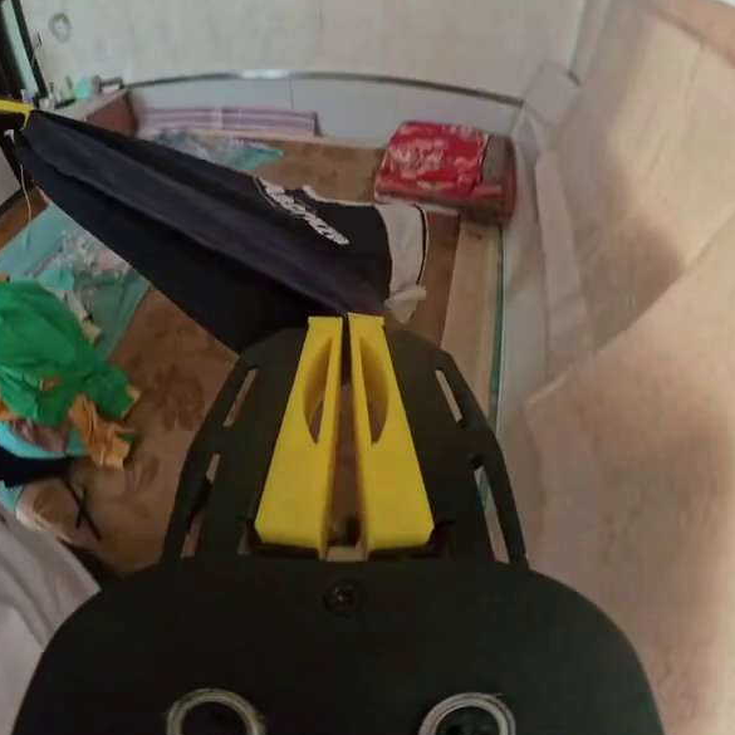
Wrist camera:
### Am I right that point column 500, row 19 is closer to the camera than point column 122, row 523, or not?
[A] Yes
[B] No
B

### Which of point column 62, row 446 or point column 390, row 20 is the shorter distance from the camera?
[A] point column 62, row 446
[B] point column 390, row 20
A

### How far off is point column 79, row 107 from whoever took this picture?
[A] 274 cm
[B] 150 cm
B

